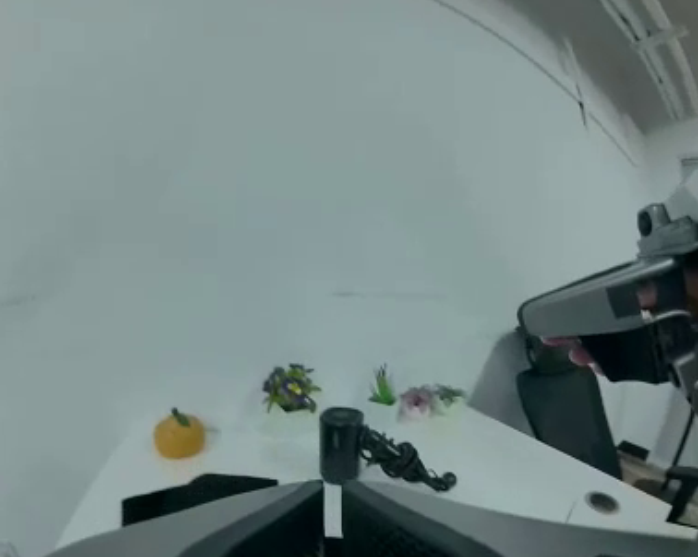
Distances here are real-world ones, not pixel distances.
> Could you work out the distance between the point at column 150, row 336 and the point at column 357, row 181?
~57.2 cm.
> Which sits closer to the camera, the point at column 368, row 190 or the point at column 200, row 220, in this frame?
The point at column 200, row 220.
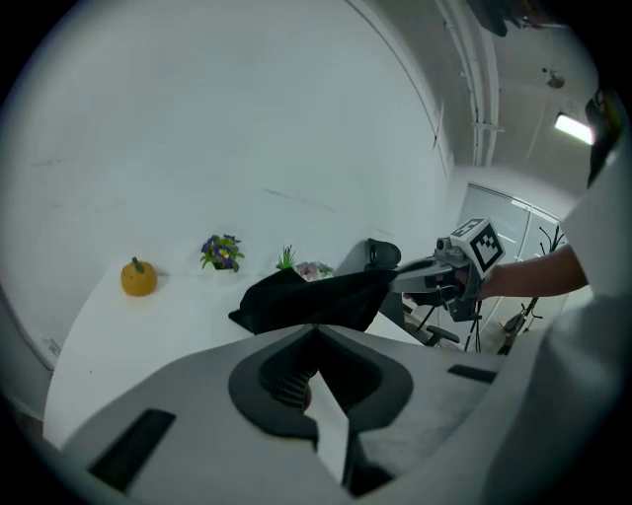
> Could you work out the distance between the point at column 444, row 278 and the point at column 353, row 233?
~59.5 cm.
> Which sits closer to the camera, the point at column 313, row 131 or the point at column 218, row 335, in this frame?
The point at column 218, row 335.
